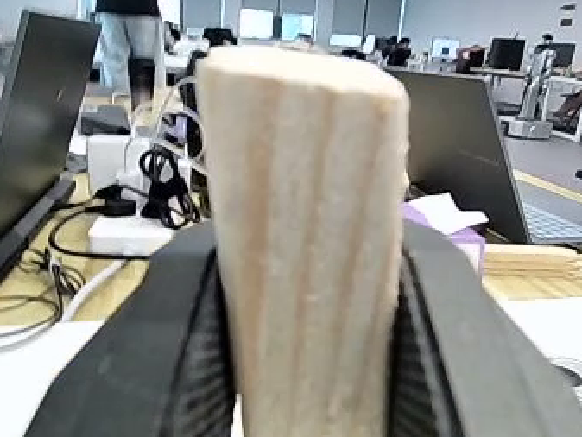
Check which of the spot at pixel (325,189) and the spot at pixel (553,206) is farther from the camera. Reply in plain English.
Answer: The farther one is the spot at pixel (553,206).
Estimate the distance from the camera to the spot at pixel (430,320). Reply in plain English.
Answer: It's about 6.4 centimetres away.
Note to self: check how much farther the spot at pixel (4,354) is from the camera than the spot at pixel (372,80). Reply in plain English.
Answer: 33.6 centimetres farther.
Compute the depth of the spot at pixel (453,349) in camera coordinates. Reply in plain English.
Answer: It's about 5.9 centimetres away.
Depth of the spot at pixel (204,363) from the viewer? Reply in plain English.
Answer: Maybe 6.5 centimetres.
